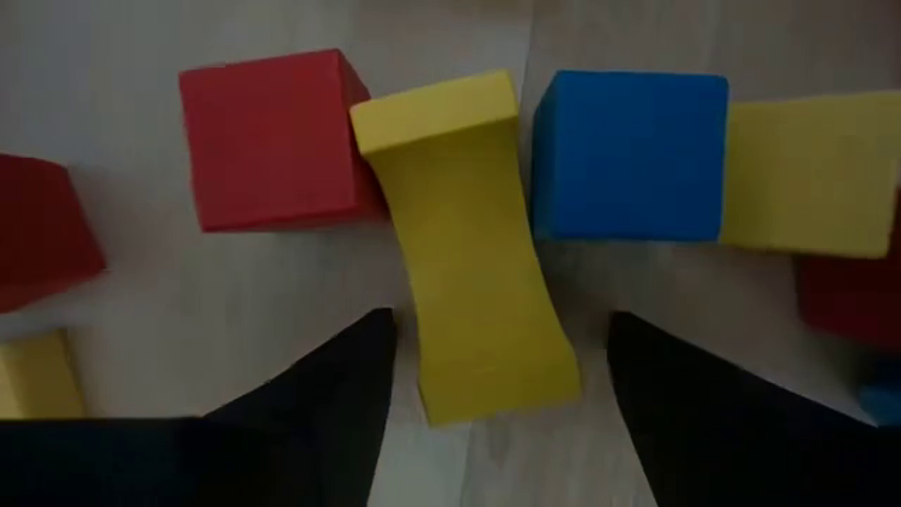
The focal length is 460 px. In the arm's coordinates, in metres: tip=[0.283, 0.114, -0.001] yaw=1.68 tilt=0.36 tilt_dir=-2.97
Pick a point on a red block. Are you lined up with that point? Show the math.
Red block: at (283, 176)
Where the gripper would land: (498, 331)
Error right in the picture ≈ -0.040 m
Error up in the picture ≈ 0.032 m
Picture right, in the arm's axes = (cos(yaw), sin(yaw)) = (cos(1.68), sin(1.68)) = (-0.109, 0.994)
Picture up, in the arm's axes = (-sin(yaw), cos(yaw)) = (-0.994, -0.109)
Move = error right · picture right + error up · picture up = -0.040 · (-0.109, 0.994) + 0.032 · (-0.994, -0.109) = (-0.027, -0.043) m
New position = tip + move = (0.283, 0.114) + (-0.027, -0.043) = (0.256, 0.071) m
Length of the move = √((-0.027)² + (-0.043)²) = 0.051 m
Lined up (within 0.02 m)? 0.051 ≥ 0.02, so no
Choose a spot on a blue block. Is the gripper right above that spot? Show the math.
Blue block: at (629, 126)
Where the gripper would land: (498, 331)
Error right in the picture ≈ 0.021 m
Error up in the picture ≈ 0.041 m
Picture right, in the arm's axes = (cos(yaw), sin(yaw)) = (cos(1.68), sin(1.68)) = (-0.109, 0.994)
Picture up, in the arm's axes = (-sin(yaw), cos(yaw)) = (-0.994, -0.109)
Move = error right · picture right + error up · picture up = 0.021 · (-0.109, 0.994) + 0.041 · (-0.994, -0.109) = (-0.043, 0.016) m
New position = tip + move = (0.283, 0.114) + (-0.043, 0.016) = (0.240, 0.130) m
Length of the move = √((-0.043)² + 0.016²) = 0.046 m
Lined up (within 0.02 m)? 0.046 ≥ 0.02, so no
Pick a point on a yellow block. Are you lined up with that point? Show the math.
Yellow block: at (437, 131)
Where the gripper would land: (498, 331)
Error right in the picture ≈ -0.013 m
Error up in the picture ≈ 0.040 m
Picture right, in the arm's axes = (cos(yaw), sin(yaw)) = (cos(1.68), sin(1.68)) = (-0.109, 0.994)
Picture up, in the arm's axes = (-sin(yaw), cos(yaw)) = (-0.994, -0.109)
Move = error right · picture right + error up · picture up = -0.013 · (-0.109, 0.994) + 0.040 · (-0.994, -0.109) = (-0.038, -0.017) m
New position = tip + move = (0.283, 0.114) + (-0.038, -0.017) = (0.245, 0.097) m
Length of the move = √((-0.038)² + (-0.017)²) = 0.042 m
Lined up (within 0.02 m)? 0.042 ≥ 0.02, so no
